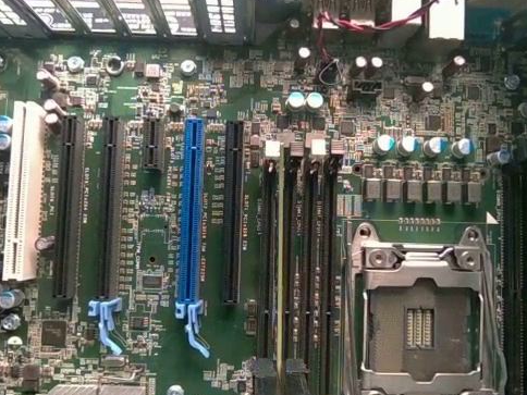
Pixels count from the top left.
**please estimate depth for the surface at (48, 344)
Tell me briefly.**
Around 20.9 cm.

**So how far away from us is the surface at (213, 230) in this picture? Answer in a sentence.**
It's about 21.8 cm away.

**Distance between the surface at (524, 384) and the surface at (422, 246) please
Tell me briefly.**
approx 8.6 cm

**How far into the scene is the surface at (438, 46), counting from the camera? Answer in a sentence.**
I'd say 21.1 cm.

